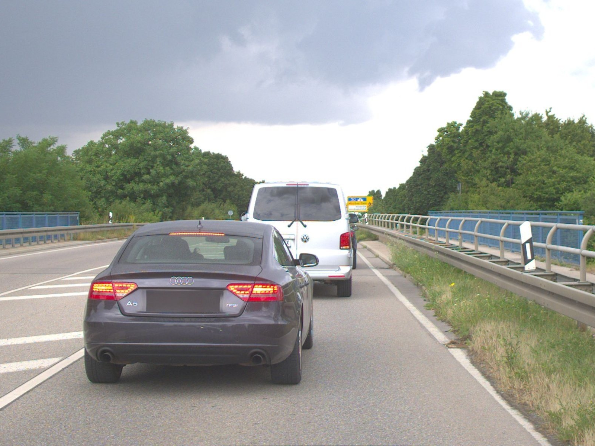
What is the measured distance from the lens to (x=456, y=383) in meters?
11.2

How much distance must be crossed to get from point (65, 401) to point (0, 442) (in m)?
1.80

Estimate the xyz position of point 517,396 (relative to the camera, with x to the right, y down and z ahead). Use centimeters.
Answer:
(177, 139, 1026)

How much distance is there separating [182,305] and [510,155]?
5456 cm

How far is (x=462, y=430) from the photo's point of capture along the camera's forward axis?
8747 millimetres

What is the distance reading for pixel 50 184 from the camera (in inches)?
2334

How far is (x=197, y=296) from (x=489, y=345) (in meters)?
4.23

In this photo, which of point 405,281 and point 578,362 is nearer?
point 578,362

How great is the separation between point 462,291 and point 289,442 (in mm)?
10346

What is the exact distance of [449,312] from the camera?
17.7 meters

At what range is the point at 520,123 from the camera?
208 ft

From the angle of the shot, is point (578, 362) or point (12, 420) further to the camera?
point (578, 362)

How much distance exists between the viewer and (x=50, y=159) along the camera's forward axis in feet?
197

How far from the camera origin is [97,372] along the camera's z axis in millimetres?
10572

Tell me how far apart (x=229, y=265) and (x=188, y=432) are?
2006mm

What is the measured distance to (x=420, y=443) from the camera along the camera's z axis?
27.2 feet

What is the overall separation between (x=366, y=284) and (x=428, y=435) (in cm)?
1678

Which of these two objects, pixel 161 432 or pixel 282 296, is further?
pixel 282 296

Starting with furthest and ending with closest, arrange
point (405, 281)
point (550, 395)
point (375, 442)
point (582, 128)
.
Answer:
point (582, 128)
point (405, 281)
point (550, 395)
point (375, 442)

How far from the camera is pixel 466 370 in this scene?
12.2 meters

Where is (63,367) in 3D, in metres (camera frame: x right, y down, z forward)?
(-2.22, 1.36, 12.12)

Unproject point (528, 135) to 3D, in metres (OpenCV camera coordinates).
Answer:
(11.52, -4.33, 63.38)

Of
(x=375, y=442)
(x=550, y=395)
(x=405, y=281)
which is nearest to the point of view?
(x=375, y=442)
